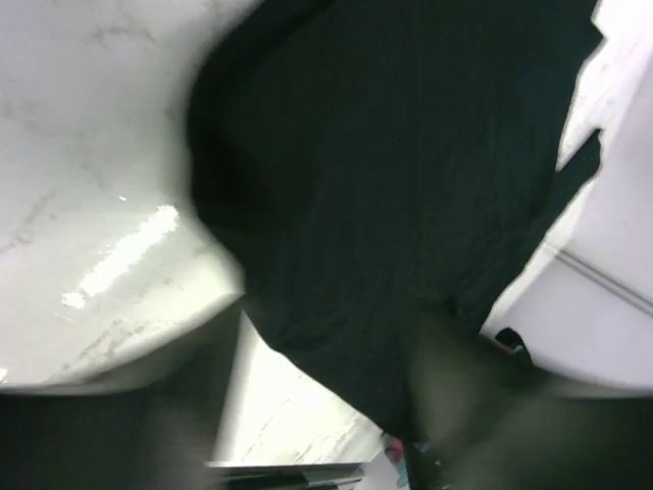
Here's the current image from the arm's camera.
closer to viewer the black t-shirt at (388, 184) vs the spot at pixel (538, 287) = The black t-shirt at (388, 184).
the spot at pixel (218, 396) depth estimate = 9 centimeters.
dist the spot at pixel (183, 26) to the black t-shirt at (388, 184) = 16 centimeters.
